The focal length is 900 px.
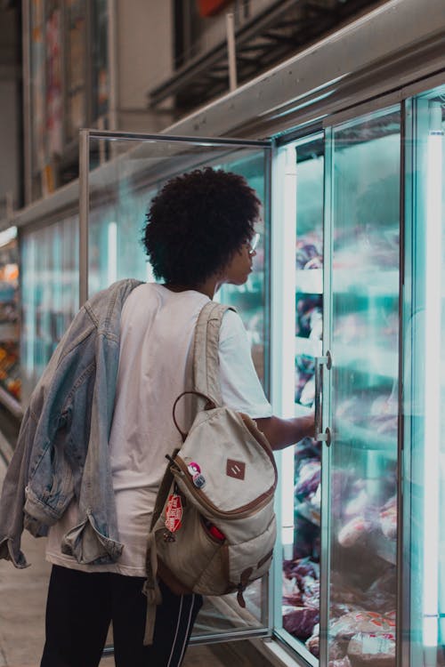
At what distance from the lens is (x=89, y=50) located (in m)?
10.4

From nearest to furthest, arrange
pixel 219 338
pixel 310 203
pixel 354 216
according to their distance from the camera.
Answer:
pixel 219 338 → pixel 354 216 → pixel 310 203

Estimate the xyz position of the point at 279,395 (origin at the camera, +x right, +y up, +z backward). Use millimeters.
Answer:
(203, -218, -3184)

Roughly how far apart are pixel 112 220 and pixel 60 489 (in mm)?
1519

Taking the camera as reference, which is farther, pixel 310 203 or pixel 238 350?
pixel 310 203

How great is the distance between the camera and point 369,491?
9.06 ft

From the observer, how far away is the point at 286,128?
2.92 m

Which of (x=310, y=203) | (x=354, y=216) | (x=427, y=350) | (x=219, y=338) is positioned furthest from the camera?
(x=310, y=203)

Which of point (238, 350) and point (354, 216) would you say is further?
point (354, 216)

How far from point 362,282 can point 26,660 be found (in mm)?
2055

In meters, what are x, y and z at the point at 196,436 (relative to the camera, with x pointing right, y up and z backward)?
(-0.05, -0.21, -1.84)

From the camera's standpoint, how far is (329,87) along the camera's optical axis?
8.30 feet

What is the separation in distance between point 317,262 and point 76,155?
7.98m

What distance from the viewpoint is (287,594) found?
3758 mm

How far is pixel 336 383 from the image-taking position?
2707 millimetres

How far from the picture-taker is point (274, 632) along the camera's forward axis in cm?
328

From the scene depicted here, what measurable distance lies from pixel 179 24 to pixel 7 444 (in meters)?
5.32

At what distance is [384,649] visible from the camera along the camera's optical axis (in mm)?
2566

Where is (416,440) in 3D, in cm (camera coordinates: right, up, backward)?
(49, -27, -226)

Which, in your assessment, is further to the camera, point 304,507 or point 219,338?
point 304,507

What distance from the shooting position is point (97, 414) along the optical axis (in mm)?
1932

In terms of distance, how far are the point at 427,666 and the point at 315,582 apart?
5.00 feet

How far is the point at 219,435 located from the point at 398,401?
63cm
